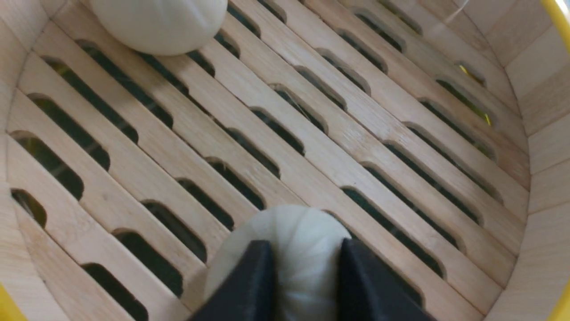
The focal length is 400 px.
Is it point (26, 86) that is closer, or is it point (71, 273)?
point (71, 273)

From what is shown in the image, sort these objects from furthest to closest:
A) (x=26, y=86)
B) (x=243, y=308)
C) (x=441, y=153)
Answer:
(x=441, y=153) > (x=26, y=86) > (x=243, y=308)

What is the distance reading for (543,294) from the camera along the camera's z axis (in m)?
0.129

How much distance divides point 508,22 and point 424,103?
54 mm

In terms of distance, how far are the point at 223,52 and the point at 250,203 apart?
6.5 cm

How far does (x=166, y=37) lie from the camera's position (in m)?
0.161

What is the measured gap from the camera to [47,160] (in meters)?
0.143

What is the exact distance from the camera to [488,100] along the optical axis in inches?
7.16

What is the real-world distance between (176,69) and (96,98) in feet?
0.105

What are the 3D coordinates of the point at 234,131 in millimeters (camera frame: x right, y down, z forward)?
(-21, -13, 158)

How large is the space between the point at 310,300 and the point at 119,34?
127mm

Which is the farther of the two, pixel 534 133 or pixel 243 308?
pixel 534 133

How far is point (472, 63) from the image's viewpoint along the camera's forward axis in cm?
18.9

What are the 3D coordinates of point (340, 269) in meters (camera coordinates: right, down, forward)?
(0.014, 0.028, 0.108)

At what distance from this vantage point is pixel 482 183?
169 mm

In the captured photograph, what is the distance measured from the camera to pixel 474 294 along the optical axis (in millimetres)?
147

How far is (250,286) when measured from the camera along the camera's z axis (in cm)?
8.7
